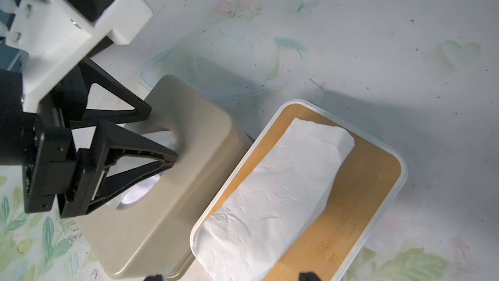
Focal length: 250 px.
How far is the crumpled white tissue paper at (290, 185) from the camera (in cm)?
17.4
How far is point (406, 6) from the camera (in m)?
0.316
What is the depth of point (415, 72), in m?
0.286
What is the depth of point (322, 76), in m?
0.322
